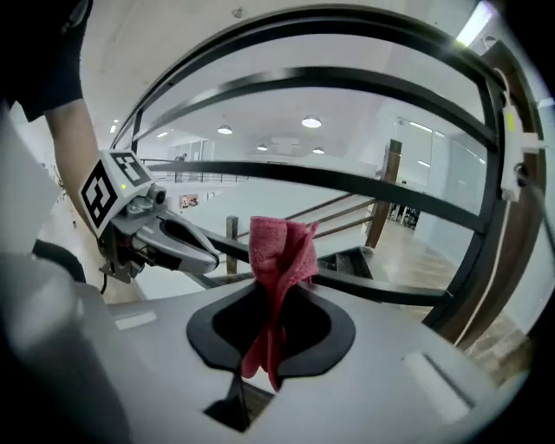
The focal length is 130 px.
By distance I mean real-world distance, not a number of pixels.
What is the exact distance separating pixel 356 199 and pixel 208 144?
6347 millimetres

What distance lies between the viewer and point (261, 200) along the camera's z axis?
1756 millimetres

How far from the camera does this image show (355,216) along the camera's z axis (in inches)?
52.16

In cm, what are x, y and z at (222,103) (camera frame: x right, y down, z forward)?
(-178.2, -367.6, 331.8)

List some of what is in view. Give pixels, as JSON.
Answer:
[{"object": "black handrail", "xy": [365, 184]}, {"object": "red cloth", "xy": [280, 251]}]

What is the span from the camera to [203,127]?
13.191ft

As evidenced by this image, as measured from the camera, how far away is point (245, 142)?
6280 mm

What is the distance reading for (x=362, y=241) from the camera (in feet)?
4.33

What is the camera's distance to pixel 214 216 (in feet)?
7.07

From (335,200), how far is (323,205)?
143 mm

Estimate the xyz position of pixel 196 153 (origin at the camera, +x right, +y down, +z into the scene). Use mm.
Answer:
(-3924, -3027, 5455)

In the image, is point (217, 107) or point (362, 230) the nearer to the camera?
point (362, 230)

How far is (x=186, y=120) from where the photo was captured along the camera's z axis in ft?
11.16

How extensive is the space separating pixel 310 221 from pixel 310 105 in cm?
385.8

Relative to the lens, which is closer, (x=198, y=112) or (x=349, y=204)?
(x=349, y=204)

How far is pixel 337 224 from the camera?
1413 mm

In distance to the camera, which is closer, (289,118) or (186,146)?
(289,118)

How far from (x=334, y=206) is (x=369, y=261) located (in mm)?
680
